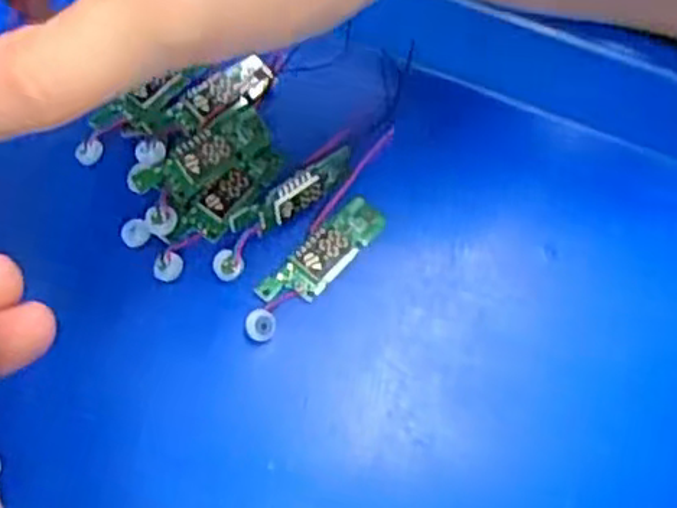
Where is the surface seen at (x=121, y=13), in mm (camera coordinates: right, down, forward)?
(-40, -44, 157)

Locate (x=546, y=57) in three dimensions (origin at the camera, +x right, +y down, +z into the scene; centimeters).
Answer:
(6.2, -5.9, 25.9)

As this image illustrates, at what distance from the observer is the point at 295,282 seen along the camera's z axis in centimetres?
23.4

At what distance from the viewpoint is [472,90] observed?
0.269m

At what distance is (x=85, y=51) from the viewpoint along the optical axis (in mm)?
160

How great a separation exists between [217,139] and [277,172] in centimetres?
2.0

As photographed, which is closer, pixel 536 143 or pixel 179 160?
pixel 179 160

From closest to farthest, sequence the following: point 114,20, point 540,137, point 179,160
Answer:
point 114,20, point 179,160, point 540,137

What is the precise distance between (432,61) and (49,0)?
116 millimetres

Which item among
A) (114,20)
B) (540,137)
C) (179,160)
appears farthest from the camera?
(540,137)

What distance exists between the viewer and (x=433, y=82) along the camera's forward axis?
271mm

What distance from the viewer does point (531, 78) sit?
0.263 m

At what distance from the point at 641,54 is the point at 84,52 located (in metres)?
0.165

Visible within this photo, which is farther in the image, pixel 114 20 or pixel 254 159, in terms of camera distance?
pixel 254 159

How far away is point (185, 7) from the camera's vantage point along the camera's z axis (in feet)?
0.521

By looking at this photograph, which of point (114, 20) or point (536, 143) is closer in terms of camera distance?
point (114, 20)

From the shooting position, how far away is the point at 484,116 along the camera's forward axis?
0.273 meters

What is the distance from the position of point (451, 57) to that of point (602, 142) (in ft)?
0.177

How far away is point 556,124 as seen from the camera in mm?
269

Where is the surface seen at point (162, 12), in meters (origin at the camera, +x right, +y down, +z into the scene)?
(-0.032, -0.044, 0.158)

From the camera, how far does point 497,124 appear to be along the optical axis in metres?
0.273

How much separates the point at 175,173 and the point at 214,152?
13 millimetres

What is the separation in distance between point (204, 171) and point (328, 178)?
3.5 centimetres
